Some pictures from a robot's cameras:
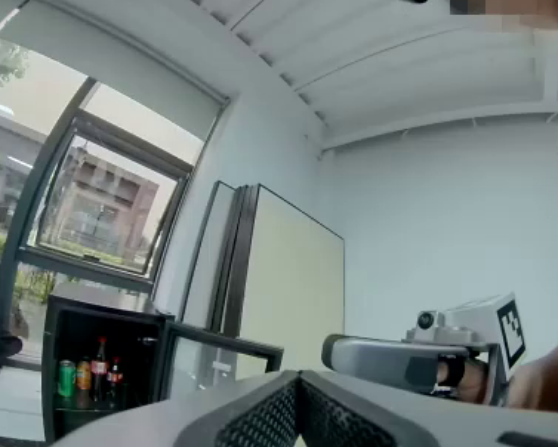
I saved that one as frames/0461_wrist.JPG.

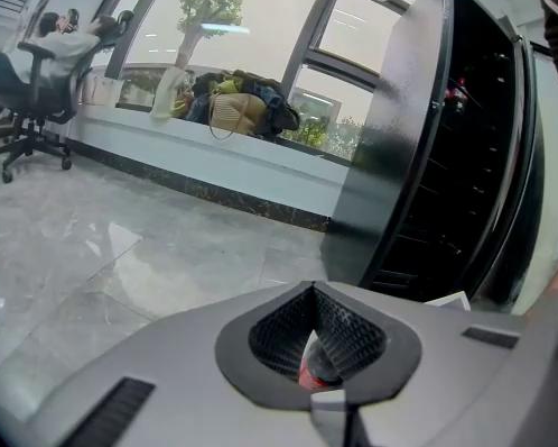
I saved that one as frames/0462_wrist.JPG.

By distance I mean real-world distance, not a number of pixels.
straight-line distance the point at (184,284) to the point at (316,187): 68.3 cm
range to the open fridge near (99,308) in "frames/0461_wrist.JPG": 50.9 cm
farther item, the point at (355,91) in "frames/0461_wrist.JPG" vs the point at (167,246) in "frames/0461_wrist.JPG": the point at (355,91) in "frames/0461_wrist.JPG"
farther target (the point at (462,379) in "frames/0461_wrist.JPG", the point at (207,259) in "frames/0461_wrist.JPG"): the point at (207,259) in "frames/0461_wrist.JPG"
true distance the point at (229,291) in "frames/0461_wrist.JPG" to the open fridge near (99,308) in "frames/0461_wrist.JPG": 61.9 cm
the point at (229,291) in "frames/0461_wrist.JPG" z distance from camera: 105.7 cm
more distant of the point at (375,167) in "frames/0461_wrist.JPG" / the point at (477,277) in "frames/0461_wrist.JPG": the point at (375,167) in "frames/0461_wrist.JPG"
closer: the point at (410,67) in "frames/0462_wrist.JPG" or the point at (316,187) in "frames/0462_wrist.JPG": the point at (410,67) in "frames/0462_wrist.JPG"
